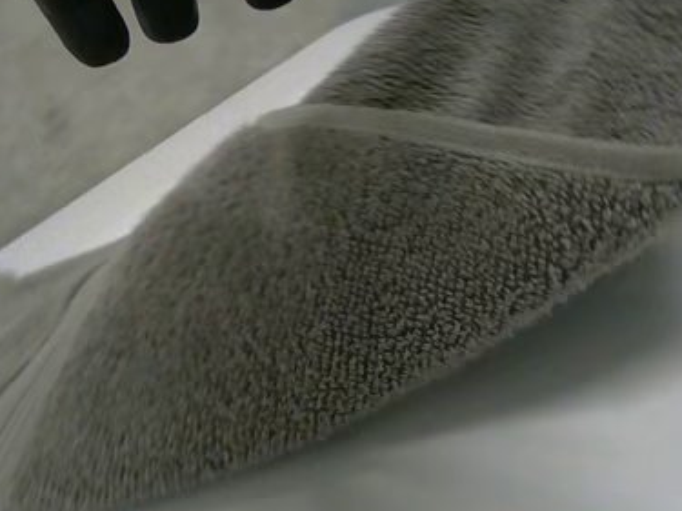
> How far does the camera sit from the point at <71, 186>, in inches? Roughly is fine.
28 in
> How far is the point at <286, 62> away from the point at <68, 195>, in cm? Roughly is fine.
32 cm
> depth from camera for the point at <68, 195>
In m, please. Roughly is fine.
0.70 m
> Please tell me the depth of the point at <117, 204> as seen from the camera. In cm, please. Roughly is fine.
63 cm
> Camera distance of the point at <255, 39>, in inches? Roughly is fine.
34 in
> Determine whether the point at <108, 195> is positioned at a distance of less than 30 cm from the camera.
No
